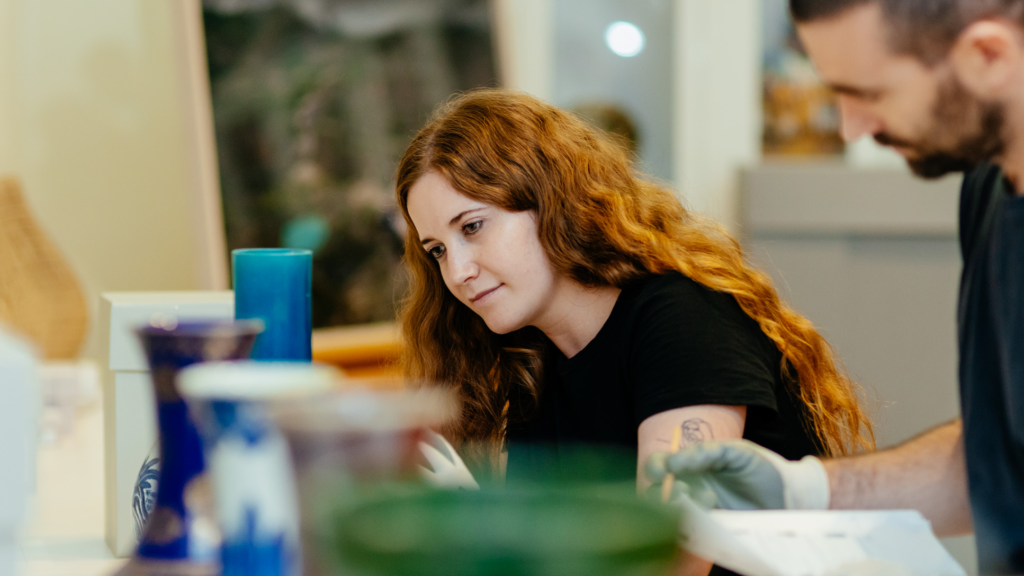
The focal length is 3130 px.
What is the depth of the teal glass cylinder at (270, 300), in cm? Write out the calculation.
Endpoints: (271, 248), (271, 360)
Real size ≈ 9.4 cm
Size in the image = 360 - 248 = 112 px
Distance = focal length · real size / size in the image = 3130 · 9.4 / 112 = 262.7 cm
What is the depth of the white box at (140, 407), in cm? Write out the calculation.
Endpoints: (128, 291), (128, 556)
Real size ≈ 25.2 cm
Size in the image = 556 - 291 = 265 px
Distance = focal length · real size / size in the image = 3130 · 25.2 / 265 = 297.6 cm
